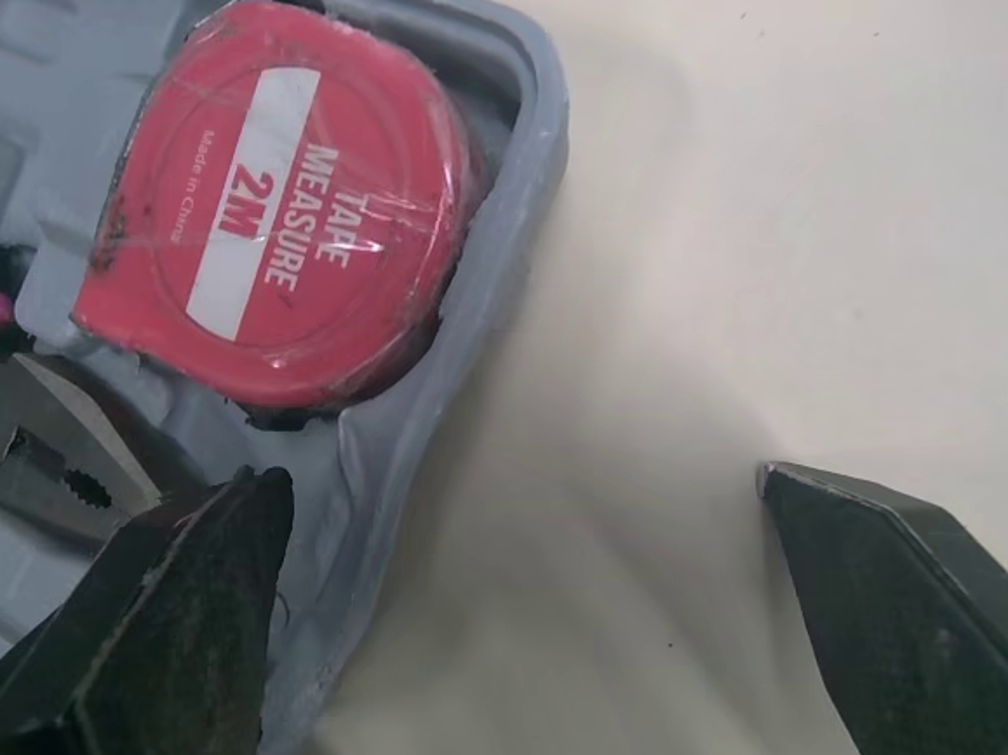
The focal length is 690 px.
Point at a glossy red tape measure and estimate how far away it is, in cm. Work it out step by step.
Pixel: (300, 227)
Endpoints: (220, 393), (359, 30)
Size in the image = √((359 − 220)² + (393 − 30)²) = 389 px
Real size ≈ 4.8 cm
Distance from the camera = focal length × real size / size in the image = 690 × 4.8 / 389 = 8.5 cm
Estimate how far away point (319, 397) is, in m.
0.086
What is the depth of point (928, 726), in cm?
6.4
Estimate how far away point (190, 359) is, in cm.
8.9
